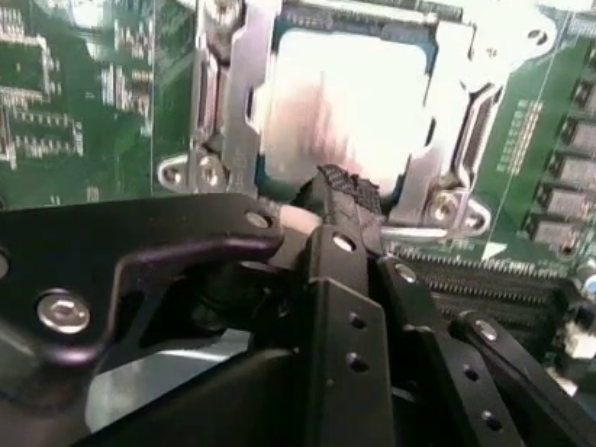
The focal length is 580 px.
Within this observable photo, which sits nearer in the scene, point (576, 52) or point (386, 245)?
point (576, 52)

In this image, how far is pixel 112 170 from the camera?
17.7cm

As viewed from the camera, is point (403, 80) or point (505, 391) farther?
point (403, 80)

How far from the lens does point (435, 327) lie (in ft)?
0.356

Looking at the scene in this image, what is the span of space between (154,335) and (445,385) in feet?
0.164

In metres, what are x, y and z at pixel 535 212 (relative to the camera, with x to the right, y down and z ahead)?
(0.072, -0.003, 0.175)

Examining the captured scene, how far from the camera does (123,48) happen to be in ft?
0.520

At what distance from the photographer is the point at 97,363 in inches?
2.70

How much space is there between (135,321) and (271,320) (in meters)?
0.026

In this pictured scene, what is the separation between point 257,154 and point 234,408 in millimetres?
100

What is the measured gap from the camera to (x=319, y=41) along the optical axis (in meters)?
0.147

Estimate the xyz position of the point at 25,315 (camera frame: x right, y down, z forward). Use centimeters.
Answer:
(-3.2, 1.1, 6.6)

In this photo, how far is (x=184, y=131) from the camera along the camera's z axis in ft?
0.555

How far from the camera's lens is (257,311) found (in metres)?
0.110

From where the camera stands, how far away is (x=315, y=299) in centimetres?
9.3

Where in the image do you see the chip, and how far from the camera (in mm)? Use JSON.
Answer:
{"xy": [351, 95], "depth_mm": 154}

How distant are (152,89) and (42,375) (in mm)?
114
